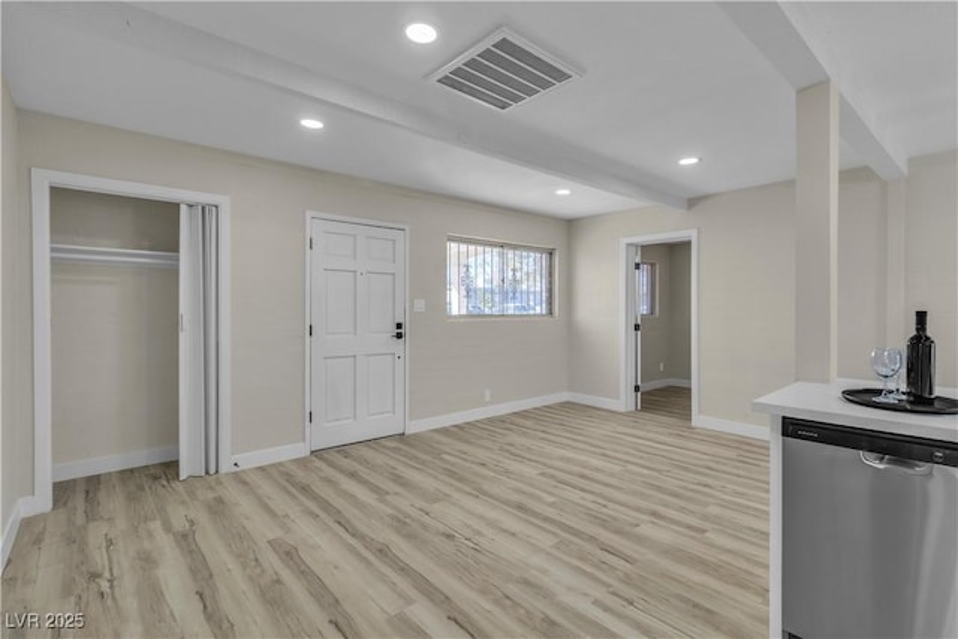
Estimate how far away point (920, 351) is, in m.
1.618
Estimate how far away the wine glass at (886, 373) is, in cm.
171.0
